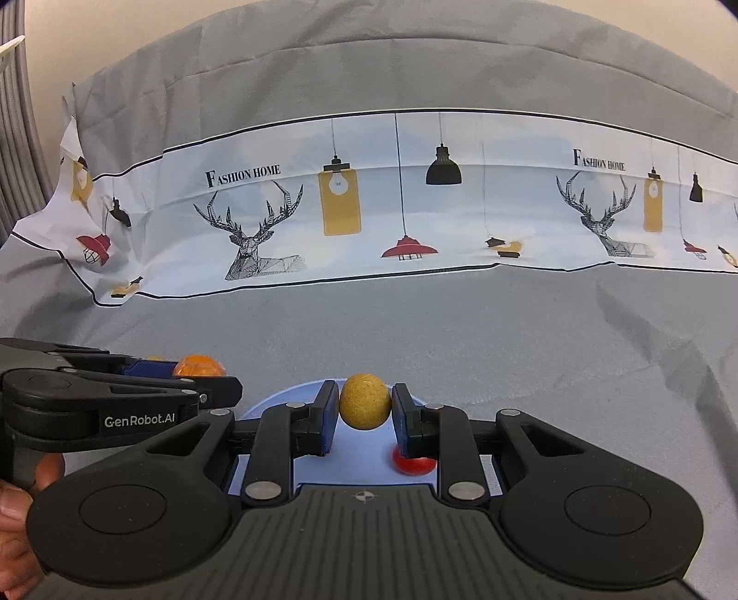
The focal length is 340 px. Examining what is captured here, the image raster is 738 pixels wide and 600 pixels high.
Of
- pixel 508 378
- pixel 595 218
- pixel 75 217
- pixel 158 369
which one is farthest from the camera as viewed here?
pixel 595 218

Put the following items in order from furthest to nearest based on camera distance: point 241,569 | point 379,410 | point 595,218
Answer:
1. point 595,218
2. point 379,410
3. point 241,569

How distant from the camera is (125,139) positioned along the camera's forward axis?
46.4cm

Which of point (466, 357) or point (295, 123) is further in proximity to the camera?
point (295, 123)

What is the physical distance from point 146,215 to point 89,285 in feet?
0.562

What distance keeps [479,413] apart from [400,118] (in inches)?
17.08

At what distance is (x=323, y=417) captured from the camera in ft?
0.335

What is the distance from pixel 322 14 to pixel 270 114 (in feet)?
0.632

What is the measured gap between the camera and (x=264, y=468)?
0.213ft

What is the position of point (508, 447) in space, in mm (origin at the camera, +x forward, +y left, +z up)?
(76, -36, -35)

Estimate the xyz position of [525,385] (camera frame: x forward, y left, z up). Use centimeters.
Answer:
(30.5, -15.5, -7.4)

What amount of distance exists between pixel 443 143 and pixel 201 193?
16.08 inches

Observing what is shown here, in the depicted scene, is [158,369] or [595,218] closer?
[158,369]

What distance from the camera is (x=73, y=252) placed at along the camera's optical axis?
1.273ft

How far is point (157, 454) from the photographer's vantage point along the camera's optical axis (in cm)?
6.2

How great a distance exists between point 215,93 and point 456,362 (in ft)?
1.755

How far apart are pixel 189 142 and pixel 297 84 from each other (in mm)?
202

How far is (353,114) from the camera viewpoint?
0.475 metres

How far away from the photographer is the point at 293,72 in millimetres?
438

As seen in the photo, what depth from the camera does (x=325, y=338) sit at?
1.240ft

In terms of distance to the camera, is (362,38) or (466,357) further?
(362,38)

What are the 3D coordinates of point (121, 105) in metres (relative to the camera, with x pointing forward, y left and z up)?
(0.438, 0.458, 0.383)

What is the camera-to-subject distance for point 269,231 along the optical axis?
1.823ft
